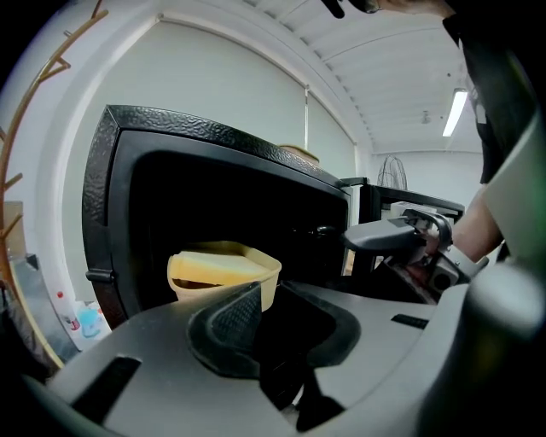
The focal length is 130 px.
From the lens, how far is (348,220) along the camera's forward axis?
246mm

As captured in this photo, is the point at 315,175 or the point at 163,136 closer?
the point at 163,136

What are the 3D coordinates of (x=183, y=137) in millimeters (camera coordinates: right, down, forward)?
(-59, -55, 69)

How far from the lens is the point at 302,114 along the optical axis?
3.779ft

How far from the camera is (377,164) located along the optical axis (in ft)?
8.392

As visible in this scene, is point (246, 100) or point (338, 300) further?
point (246, 100)

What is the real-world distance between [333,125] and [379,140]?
1776 mm

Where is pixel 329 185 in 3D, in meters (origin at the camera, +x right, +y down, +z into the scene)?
(0.091, -0.050, 0.185)

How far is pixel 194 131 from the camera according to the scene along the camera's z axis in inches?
2.85

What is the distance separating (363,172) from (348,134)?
806mm

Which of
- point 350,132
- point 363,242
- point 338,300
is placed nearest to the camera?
point 338,300

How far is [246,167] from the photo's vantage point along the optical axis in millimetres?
103

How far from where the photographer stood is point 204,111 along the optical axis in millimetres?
593

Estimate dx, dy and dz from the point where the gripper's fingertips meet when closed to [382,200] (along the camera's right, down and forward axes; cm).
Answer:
(20.8, -8.8, 9.2)

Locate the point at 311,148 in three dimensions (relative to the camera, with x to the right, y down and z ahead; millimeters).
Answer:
(457, -770, 1293)

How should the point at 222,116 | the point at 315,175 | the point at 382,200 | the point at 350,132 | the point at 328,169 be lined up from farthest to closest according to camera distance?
the point at 350,132, the point at 328,169, the point at 222,116, the point at 382,200, the point at 315,175

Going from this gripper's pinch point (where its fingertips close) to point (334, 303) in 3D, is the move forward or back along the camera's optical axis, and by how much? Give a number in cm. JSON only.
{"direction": "back", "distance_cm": 5.1}

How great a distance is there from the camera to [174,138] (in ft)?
0.215

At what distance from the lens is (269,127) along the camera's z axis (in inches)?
35.85

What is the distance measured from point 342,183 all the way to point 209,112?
0.874m

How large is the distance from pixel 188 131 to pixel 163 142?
0.019 meters

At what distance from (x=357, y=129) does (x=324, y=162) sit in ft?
4.557

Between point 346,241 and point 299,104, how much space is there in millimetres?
1638

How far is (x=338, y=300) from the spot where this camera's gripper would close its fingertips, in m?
0.058

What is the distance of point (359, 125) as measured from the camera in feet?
5.940

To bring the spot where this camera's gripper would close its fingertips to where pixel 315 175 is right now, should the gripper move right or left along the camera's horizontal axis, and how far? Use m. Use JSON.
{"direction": "right", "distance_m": 0.051}

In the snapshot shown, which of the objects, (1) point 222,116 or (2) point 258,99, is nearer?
(1) point 222,116
